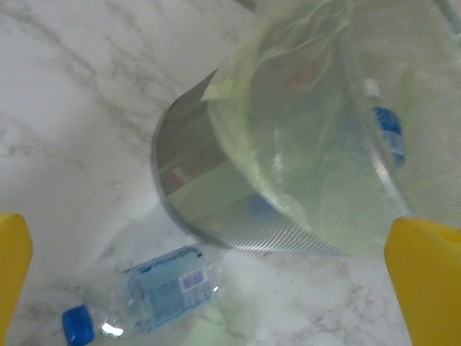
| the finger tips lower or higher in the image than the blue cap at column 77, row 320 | Higher. |
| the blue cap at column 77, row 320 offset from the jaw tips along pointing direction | 4.4 in. |
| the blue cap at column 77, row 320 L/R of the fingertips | Left. |
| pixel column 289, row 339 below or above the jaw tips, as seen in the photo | Below. |
